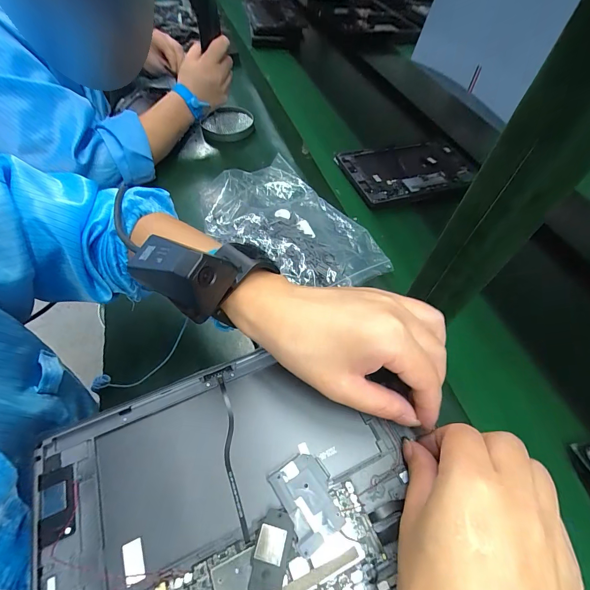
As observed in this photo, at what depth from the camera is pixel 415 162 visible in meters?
0.632

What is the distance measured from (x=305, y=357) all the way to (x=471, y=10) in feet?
3.229

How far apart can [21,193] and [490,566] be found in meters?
0.348

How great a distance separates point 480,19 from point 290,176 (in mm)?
693

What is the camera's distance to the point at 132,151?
50.4cm

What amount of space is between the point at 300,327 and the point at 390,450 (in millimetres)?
111

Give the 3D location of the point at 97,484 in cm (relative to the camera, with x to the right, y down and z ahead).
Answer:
(-12.9, 12.4, 20.4)

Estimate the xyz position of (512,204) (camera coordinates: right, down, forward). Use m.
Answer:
(0.143, -0.059, 0.204)

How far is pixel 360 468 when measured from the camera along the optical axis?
20.6 centimetres

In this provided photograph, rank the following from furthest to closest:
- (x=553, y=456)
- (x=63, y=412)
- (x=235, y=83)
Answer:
1. (x=235, y=83)
2. (x=553, y=456)
3. (x=63, y=412)

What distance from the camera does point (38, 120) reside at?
17.23 inches

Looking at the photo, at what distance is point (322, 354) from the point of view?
0.583ft

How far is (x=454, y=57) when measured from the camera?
0.935 meters

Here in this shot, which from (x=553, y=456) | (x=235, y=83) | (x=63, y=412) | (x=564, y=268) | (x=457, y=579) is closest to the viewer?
(x=457, y=579)

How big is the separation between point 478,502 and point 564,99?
20.6 centimetres

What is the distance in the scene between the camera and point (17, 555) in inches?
7.45

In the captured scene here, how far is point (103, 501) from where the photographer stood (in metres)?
0.199

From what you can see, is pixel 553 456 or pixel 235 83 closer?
pixel 553 456

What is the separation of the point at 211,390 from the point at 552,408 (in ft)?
1.264

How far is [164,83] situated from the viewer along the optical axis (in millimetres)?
691

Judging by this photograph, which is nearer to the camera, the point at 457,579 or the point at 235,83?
the point at 457,579

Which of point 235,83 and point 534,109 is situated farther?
point 235,83

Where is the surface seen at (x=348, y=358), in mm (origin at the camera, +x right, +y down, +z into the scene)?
(30, 36, 174)
